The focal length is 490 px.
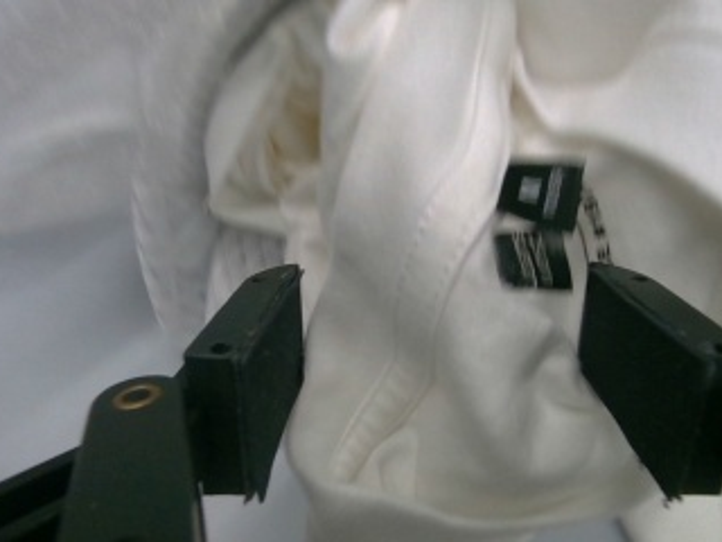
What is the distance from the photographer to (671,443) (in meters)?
0.067

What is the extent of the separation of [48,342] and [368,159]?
0.404 ft

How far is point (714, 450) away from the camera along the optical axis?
6.3 cm

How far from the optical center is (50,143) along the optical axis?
0.205m

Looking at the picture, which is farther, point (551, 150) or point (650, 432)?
point (551, 150)

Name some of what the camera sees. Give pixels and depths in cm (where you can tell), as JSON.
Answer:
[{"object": "white garment", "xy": [443, 373]}, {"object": "small black label", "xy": [538, 193], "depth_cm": 9.4}]

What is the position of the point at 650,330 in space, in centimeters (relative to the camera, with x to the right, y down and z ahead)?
(4.4, 0.9, 7.1)

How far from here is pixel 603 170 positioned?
9.7 centimetres

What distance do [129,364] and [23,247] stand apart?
0.220ft

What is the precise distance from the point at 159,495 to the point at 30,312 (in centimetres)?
13.9

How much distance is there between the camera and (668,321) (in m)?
0.070

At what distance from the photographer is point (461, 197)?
8.5 centimetres

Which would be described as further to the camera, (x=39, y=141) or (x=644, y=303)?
(x=39, y=141)

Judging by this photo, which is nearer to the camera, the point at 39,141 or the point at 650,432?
the point at 650,432

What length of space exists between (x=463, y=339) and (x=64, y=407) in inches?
4.64

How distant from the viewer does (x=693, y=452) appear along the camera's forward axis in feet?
0.207

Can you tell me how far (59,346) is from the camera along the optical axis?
0.498 feet

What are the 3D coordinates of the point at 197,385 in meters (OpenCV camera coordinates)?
(-0.022, 0.015, 0.067)
